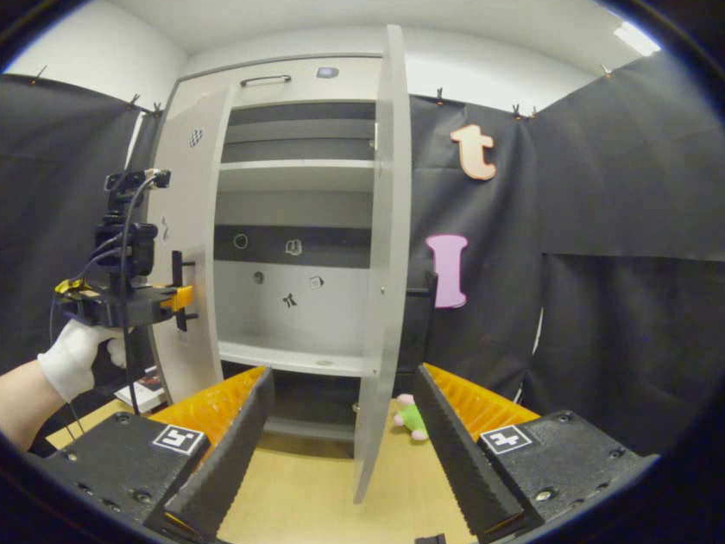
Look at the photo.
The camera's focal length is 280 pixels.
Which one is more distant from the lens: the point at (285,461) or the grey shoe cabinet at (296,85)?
the point at (285,461)
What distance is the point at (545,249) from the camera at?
976 millimeters
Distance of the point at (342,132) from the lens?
631 millimeters
